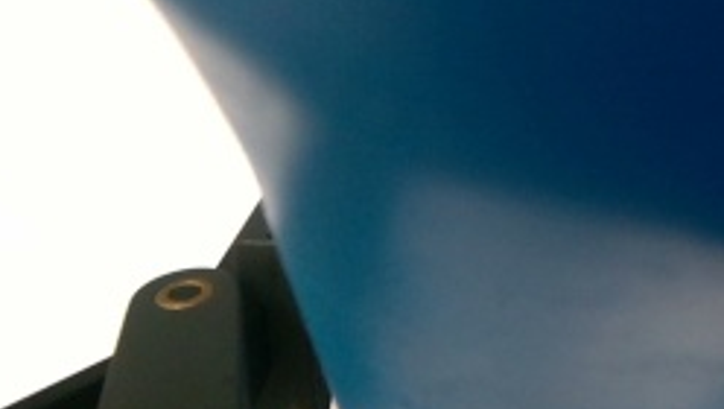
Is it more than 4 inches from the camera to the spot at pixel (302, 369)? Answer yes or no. no
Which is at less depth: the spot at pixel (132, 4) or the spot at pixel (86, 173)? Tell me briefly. the spot at pixel (86, 173)
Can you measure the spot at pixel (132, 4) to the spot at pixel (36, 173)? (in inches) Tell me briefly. roughly 3.4 inches
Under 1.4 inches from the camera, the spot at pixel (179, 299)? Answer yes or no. no
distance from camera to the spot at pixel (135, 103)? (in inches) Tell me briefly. Estimated at 9.1 inches.
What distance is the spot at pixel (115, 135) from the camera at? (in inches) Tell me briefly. Depth: 8.8 inches.
